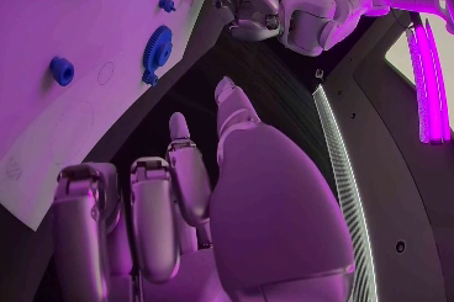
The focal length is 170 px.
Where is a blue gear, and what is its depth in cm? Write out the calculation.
Position in the image: (159, 48)
Edge pixels: (143, 80), (168, 28)
Size in the image = √((168 − 143)² + (80 − 28)²) = 58 px
True size ≈ 7.5 cm
Distance = focal length × true size / size in the image = 170 × 7.5 / 58 = 22.0 cm
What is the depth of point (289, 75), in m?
2.132
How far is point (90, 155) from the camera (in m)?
0.187
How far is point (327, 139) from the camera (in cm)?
196.6
